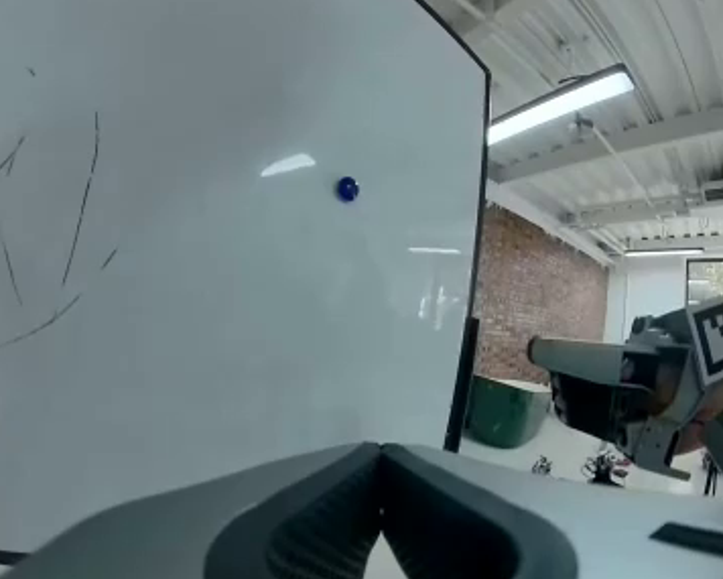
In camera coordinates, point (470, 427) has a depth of 3011 mm.
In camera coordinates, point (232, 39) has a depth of 281 mm.
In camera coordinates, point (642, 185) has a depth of 2649 mm.
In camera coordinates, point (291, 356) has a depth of 366 mm.
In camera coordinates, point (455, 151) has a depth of 548 mm.
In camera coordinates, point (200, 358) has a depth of 299 mm.
